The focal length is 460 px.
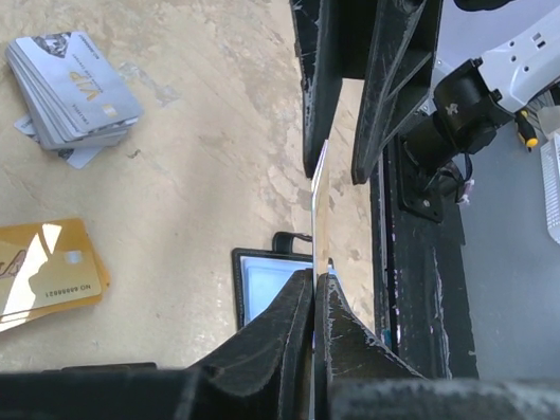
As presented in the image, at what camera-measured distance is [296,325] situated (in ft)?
0.322

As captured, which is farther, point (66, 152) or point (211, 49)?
point (211, 49)

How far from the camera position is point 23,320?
28.0 cm

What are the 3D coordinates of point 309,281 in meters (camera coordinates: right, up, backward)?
(0.009, -0.020, -0.129)

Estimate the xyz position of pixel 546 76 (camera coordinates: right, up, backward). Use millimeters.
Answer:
(282, 141, -446)

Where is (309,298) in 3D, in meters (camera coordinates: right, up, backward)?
(0.008, -0.023, -0.116)

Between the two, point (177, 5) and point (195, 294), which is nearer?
point (195, 294)

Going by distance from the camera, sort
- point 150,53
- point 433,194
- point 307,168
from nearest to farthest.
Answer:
point 307,168, point 150,53, point 433,194

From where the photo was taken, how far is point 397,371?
0.229ft

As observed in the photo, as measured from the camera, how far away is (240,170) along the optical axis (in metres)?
0.445

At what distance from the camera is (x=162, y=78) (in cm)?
44.9

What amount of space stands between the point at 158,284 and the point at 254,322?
26.7 cm

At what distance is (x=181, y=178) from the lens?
40.6 centimetres

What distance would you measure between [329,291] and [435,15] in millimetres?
154

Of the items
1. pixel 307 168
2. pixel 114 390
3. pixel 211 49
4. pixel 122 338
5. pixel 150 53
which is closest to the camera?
pixel 114 390

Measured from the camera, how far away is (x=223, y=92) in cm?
48.3

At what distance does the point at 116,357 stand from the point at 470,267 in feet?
1.387

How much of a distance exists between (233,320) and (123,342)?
0.272ft

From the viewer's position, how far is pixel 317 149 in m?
0.213

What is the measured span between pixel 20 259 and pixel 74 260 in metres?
0.029

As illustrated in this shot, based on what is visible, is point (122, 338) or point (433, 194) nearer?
point (122, 338)

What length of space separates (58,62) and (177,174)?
12.0cm

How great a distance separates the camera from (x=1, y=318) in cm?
27.5
